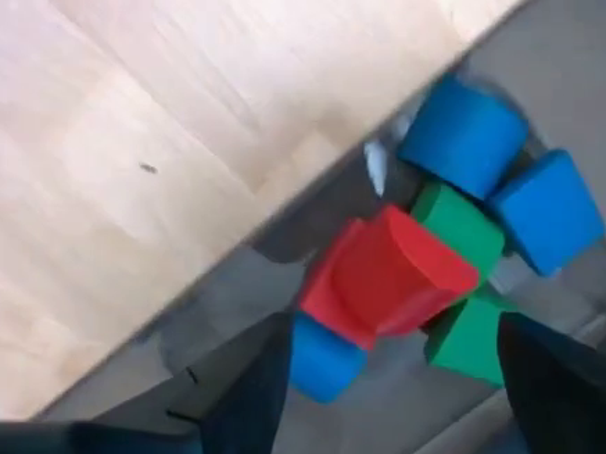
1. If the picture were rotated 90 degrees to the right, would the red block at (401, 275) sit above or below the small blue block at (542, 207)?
above
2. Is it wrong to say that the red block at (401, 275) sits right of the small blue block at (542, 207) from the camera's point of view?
yes
